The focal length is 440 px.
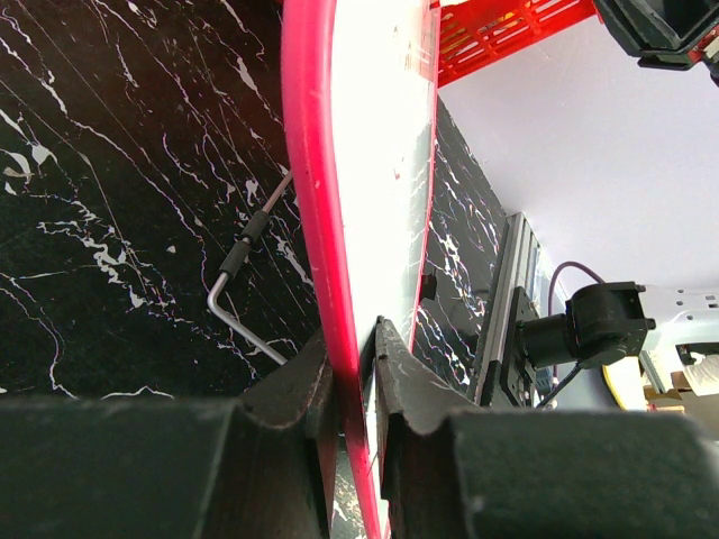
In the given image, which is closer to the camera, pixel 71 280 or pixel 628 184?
pixel 71 280

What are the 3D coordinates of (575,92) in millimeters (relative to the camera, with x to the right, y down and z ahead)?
(321, -271, 650)

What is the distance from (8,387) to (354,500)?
0.682 ft

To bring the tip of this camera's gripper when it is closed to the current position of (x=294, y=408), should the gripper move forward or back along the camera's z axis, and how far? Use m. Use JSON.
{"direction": "back", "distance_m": 0.073}

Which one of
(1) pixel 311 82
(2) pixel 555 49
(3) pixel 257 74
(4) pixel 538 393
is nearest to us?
(1) pixel 311 82

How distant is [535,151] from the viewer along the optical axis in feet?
2.36

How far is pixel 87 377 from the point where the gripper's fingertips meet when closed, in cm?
13.1

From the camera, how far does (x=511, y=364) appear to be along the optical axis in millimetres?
518

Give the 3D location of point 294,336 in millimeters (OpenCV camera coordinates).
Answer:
(-45, 42, 294)

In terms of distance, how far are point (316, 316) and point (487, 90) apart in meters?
0.54

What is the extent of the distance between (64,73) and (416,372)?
248 mm

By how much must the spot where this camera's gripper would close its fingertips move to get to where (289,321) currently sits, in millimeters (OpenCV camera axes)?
(-46, 13, 145)

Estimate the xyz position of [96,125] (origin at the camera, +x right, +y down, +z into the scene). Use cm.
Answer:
(-14.2, -8.0, 23.3)

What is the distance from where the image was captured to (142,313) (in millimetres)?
221

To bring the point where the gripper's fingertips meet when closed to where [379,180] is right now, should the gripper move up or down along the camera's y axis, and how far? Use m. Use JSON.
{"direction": "up", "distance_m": 0.047}

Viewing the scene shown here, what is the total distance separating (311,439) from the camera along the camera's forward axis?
2.61 inches

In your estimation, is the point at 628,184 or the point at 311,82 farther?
the point at 628,184

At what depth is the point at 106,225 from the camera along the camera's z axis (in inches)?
8.68

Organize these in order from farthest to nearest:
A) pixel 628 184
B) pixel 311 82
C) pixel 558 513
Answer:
pixel 628 184, pixel 311 82, pixel 558 513

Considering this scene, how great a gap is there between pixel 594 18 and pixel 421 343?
1.699 feet

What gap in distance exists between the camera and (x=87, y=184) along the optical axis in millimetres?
219

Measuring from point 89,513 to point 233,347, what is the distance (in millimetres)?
235

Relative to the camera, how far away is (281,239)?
0.31 metres

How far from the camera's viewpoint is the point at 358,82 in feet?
0.32

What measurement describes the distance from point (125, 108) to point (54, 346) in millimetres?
141

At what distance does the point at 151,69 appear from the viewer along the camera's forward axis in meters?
0.27
